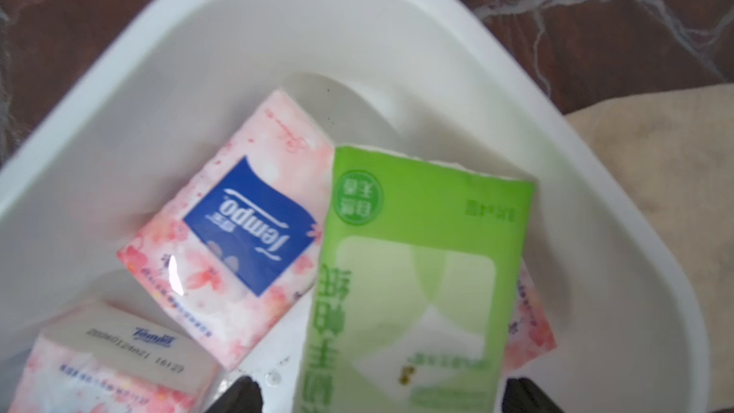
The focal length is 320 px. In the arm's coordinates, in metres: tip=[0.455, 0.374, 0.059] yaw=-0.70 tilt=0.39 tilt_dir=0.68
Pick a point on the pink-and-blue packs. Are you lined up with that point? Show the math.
Pink-and-blue packs: pixel (236, 235)
Spot straight below the gripper: (383, 389)
Gap right in the image ≈ -0.045 m
Gap up in the image ≈ 0.041 m
Image right, in the arm's axes = (cos(yaw), sin(yaw)) = (cos(-0.70), sin(-0.70)) = (0.765, -0.644)
Image up, in the arm's axes = (-sin(yaw), cos(yaw)) = (0.644, 0.765)
Move = gap right × image right + gap up × image up = -0.045 × (0.765, -0.644) + 0.041 × (0.644, 0.765) = (-0.008, 0.060) m
Goal = tip + move = (0.455, 0.374) + (-0.008, 0.060) = (0.447, 0.434) m
Length of the move = √((-0.008)² + 0.060²) = 0.061 m
Lined up (within 0.02 m)? 0.061 ≥ 0.02, so no
